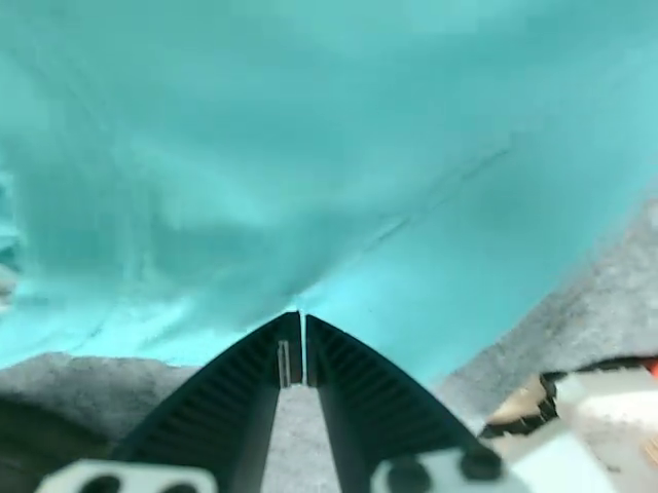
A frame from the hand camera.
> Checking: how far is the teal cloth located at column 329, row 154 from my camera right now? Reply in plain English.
The teal cloth located at column 329, row 154 sits 4.9 inches from the camera.
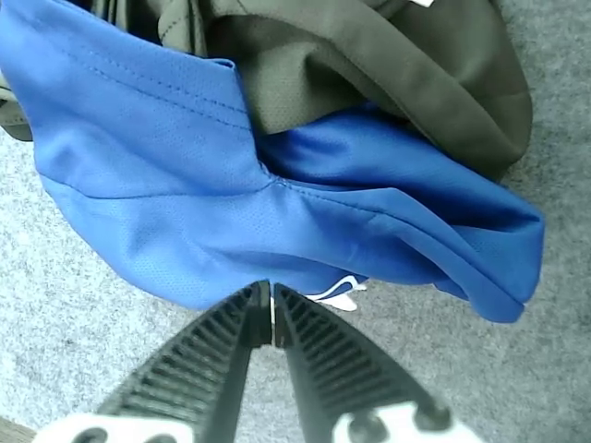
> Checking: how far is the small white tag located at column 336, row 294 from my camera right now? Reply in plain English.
The small white tag located at column 336, row 294 sits 7.3 inches from the camera.
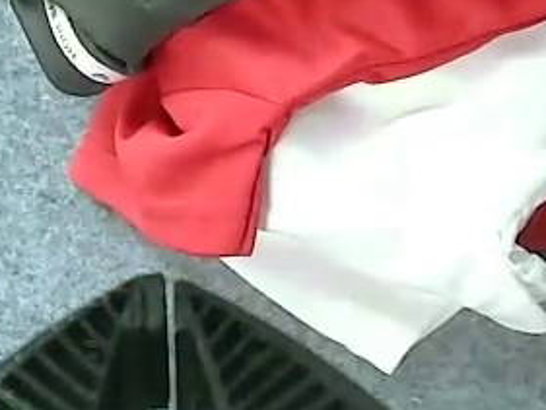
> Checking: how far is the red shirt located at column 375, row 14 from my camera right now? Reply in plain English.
The red shirt located at column 375, row 14 sits 9.1 inches from the camera.
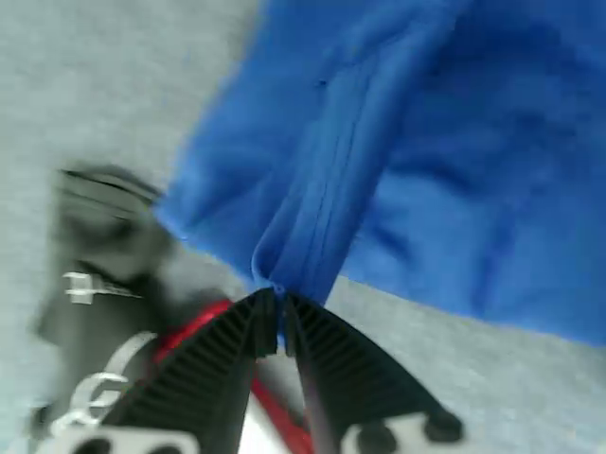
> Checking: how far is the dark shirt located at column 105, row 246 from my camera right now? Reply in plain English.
The dark shirt located at column 105, row 246 sits 10.0 inches from the camera.
